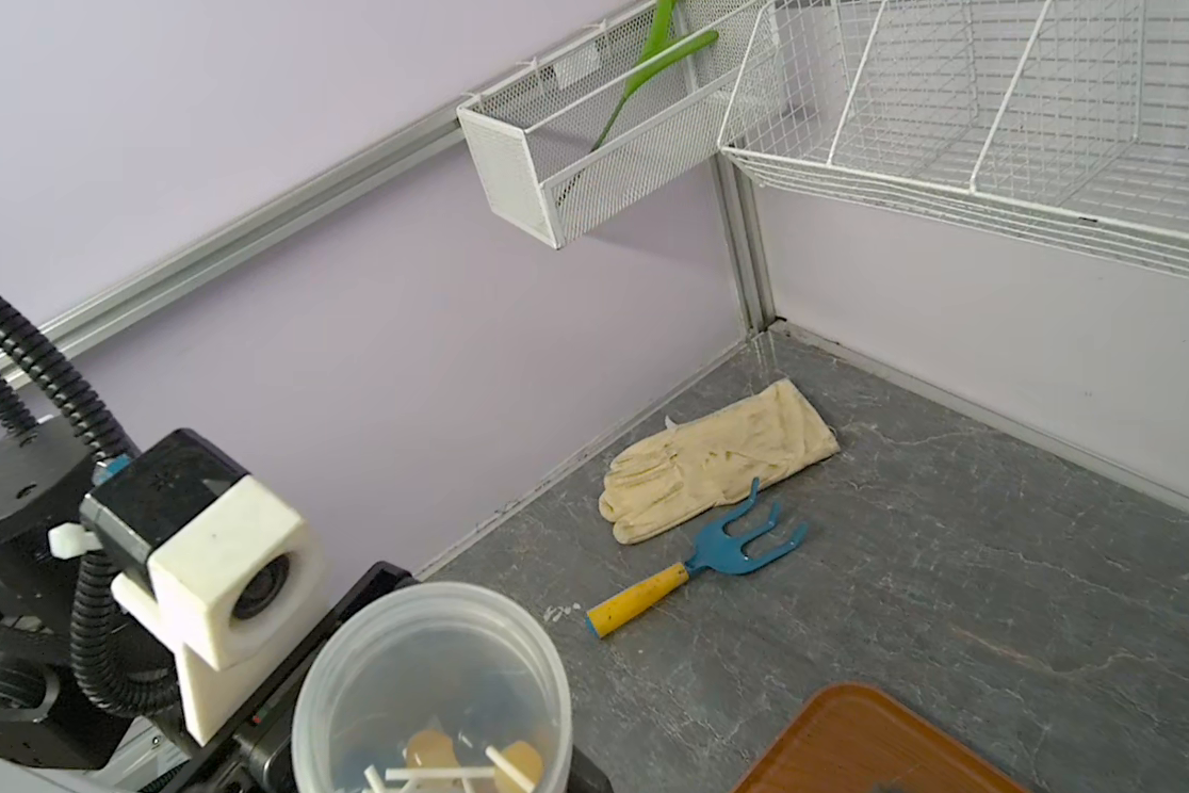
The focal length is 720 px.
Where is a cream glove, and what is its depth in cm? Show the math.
Pixel: (677, 474)
Edge pixels: (599, 506), (818, 416)
Span in the image = sqrt((818 - 599)^2 + (506 - 416)^2) = 237 px
Actual span: about 24.6 cm
Distance from the camera = focal length * actual span / span in the image = 720 * 24.6 / 237 = 74.7 cm
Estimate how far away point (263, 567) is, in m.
0.17
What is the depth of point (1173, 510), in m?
0.56
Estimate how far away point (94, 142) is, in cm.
57.6
